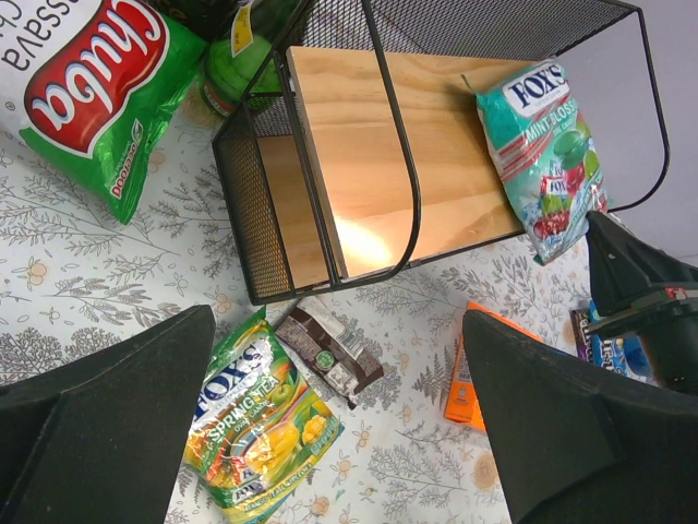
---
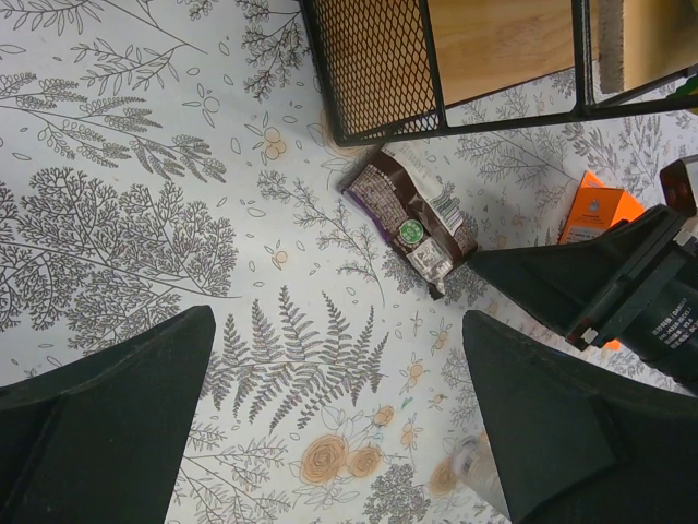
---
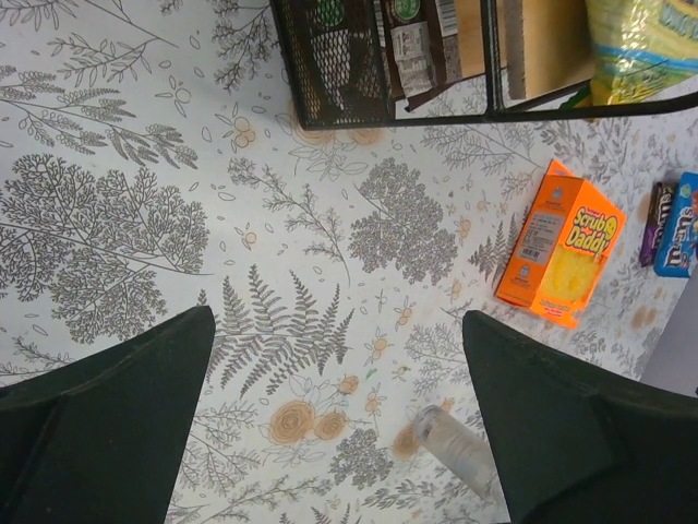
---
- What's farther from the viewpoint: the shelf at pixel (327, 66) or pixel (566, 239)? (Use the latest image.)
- pixel (566, 239)
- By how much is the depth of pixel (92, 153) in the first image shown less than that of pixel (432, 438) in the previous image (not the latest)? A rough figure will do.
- 0.08 m
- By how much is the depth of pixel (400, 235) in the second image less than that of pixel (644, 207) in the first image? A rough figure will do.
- 0.46 m
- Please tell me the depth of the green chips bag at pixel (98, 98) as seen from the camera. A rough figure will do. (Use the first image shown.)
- approximately 0.29 m
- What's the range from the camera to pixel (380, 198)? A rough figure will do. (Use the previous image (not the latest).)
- approximately 0.28 m
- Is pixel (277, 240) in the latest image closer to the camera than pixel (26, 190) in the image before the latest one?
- no
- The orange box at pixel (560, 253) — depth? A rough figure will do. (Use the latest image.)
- approximately 0.41 m
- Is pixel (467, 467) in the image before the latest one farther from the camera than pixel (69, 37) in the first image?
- yes
